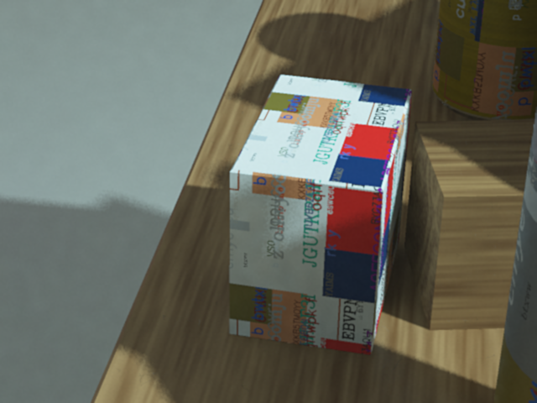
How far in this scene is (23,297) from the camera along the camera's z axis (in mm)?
1856

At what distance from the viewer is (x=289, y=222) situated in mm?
406

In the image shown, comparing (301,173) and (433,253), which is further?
(433,253)

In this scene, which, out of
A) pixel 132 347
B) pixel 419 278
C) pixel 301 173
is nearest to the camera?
pixel 301 173

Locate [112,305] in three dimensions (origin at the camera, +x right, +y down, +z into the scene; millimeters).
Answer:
(-234, 156, 1844)

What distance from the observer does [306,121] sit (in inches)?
16.99

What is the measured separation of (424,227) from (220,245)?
0.086 m

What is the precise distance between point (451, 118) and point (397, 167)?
15.8cm

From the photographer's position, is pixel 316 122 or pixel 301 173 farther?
pixel 316 122

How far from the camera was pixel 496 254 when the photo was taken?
425mm

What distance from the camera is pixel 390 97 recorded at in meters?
0.449

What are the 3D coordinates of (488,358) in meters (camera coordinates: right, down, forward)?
(0.077, 0.054, 0.427)

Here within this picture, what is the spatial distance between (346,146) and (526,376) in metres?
0.118

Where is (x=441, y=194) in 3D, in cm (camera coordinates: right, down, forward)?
(5.9, -0.2, 41.5)

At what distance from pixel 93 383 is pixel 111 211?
456mm

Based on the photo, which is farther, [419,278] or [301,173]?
[419,278]

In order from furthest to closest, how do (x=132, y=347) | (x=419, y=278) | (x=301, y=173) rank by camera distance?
(x=419, y=278)
(x=132, y=347)
(x=301, y=173)

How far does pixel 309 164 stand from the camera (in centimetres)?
40.5

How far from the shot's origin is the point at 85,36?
271.2cm

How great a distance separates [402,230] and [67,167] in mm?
1757

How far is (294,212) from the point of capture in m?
0.403

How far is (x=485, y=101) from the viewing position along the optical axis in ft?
1.876

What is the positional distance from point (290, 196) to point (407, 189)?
0.447ft
